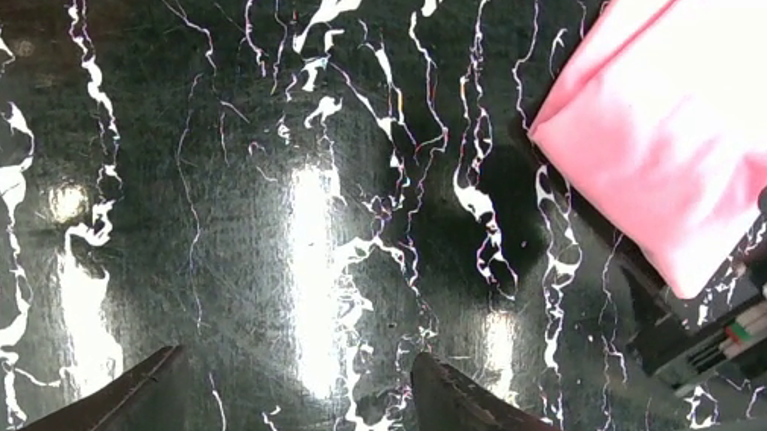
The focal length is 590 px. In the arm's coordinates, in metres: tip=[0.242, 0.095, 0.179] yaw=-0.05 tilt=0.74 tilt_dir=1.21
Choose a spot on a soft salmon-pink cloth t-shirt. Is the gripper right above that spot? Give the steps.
Soft salmon-pink cloth t-shirt: at (665, 111)
Where the gripper would land: (217, 276)
Error right in the image ≈ 0.267 m
Error up in the image ≈ 0.094 m
Image right, in the arm's axes = (cos(yaw), sin(yaw)) = (cos(-0.05), sin(-0.05)) = (0.999, -0.050)
Image up, in the arm's axes = (-sin(yaw), cos(yaw)) = (0.050, 0.999)
Move = error right · image right + error up · image up = 0.267 · (0.999, -0.050) + 0.094 · (0.050, 0.999) = (0.271, 0.081) m
Goal = tip + move = (0.242, 0.095) + (0.271, 0.081) = (0.513, 0.176) m
Distance to move = √(0.271² + 0.081²) = 0.283 m
Lined up (within 0.02 m)? 0.283 ≥ 0.02, so no
